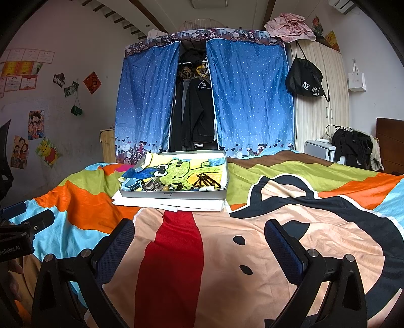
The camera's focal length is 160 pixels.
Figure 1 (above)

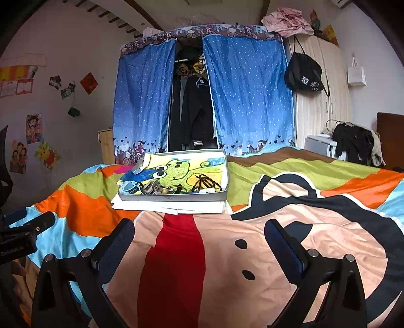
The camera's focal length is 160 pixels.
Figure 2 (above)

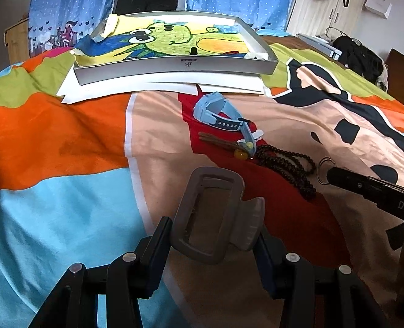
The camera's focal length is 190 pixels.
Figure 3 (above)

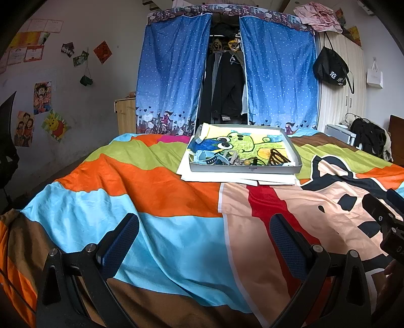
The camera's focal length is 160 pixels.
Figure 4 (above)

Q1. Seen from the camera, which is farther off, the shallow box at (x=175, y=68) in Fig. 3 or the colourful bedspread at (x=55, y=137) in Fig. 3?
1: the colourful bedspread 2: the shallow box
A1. 2: the shallow box

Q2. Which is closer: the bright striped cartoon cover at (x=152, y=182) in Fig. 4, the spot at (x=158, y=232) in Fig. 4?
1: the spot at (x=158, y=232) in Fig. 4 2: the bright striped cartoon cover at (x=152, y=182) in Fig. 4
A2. 1: the spot at (x=158, y=232) in Fig. 4

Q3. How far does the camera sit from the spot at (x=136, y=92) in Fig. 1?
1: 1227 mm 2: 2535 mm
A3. 1: 1227 mm

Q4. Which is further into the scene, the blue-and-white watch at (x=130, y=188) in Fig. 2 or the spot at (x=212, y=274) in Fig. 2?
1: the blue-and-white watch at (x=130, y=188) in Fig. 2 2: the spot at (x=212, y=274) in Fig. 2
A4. 1: the blue-and-white watch at (x=130, y=188) in Fig. 2

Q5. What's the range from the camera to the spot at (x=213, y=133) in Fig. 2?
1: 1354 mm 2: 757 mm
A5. 1: 1354 mm

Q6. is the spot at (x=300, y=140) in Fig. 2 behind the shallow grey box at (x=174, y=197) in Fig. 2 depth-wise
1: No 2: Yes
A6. 2: Yes

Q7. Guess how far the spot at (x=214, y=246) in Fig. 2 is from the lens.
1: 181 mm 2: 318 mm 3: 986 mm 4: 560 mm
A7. 2: 318 mm

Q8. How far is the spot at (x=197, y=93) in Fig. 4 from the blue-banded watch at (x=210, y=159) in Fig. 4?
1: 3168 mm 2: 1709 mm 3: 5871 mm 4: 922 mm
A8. 4: 922 mm

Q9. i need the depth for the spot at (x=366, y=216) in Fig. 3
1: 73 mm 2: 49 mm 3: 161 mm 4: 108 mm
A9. 3: 161 mm

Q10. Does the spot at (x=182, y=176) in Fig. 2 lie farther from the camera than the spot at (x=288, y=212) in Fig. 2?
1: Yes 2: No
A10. 1: Yes

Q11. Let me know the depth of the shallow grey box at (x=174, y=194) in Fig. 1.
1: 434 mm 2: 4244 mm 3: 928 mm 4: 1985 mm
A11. 1: 434 mm

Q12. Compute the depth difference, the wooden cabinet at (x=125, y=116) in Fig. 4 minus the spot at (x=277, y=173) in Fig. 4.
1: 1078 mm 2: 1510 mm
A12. 1: 1078 mm

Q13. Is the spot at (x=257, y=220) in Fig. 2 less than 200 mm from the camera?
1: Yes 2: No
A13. 2: No

